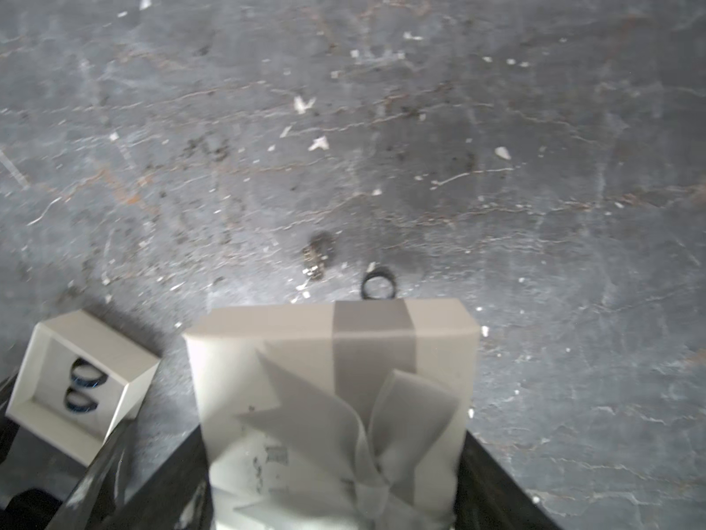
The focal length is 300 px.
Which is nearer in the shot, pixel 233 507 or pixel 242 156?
pixel 233 507

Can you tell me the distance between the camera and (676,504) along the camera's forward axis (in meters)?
0.218

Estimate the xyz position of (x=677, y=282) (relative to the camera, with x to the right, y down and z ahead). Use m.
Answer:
(0.200, 0.010, 0.194)

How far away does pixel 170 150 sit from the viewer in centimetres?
19.2

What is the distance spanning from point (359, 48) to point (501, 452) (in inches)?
10.58

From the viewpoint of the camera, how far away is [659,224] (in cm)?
18.9

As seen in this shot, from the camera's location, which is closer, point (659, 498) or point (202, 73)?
point (202, 73)

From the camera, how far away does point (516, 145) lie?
0.185 m

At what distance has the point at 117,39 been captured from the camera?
18.2 cm

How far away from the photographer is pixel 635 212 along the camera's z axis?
7.43 inches

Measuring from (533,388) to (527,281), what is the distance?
0.070 m

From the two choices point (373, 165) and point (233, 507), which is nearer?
point (233, 507)

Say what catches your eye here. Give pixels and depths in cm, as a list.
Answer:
- ribboned lid (278,330): 7.2 cm

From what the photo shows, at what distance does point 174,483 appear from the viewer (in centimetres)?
6.8

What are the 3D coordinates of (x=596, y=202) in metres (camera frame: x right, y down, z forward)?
(0.148, -0.036, 0.188)

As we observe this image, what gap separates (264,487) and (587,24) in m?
0.257

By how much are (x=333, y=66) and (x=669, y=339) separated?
266mm

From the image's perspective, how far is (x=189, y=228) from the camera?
0.654 feet
